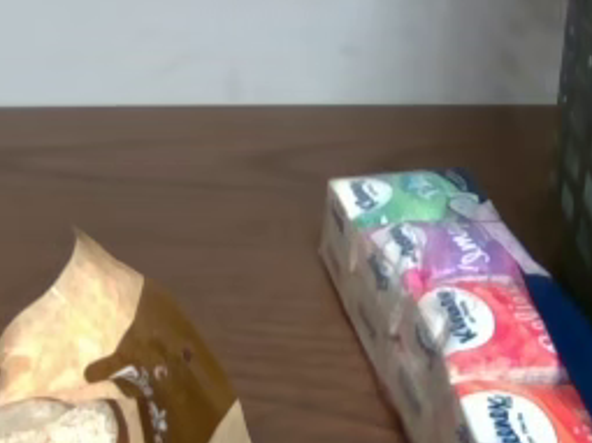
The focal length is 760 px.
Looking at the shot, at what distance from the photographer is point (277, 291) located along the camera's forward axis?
1.345ft

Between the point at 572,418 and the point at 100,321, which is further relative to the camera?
the point at 100,321

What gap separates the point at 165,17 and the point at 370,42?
0.512ft

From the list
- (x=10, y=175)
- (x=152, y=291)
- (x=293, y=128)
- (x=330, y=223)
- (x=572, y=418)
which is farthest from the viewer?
(x=293, y=128)

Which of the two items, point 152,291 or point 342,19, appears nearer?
point 152,291

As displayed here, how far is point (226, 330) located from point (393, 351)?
0.305ft

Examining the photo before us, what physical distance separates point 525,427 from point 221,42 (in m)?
0.420

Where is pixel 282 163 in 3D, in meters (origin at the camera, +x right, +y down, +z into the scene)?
(-0.012, -0.040, 0.536)

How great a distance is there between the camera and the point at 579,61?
0.386 metres

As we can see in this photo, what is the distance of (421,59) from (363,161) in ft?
0.375

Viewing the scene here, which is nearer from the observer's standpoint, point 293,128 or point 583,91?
point 583,91

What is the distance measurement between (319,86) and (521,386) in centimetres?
38.8

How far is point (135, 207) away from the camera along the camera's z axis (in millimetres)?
483

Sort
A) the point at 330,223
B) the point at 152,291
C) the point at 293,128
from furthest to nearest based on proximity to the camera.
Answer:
1. the point at 293,128
2. the point at 330,223
3. the point at 152,291

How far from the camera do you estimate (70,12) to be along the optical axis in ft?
1.893

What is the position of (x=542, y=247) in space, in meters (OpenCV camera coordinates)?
(0.137, 0.016, 0.450)

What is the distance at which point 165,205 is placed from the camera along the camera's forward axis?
0.487 metres

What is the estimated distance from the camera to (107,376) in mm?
300

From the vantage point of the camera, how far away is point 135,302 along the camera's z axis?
314mm

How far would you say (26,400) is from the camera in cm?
27.2

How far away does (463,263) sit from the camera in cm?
32.3

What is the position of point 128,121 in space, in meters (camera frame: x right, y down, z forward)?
(-0.134, -0.079, 0.596)

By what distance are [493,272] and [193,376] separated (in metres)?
0.129
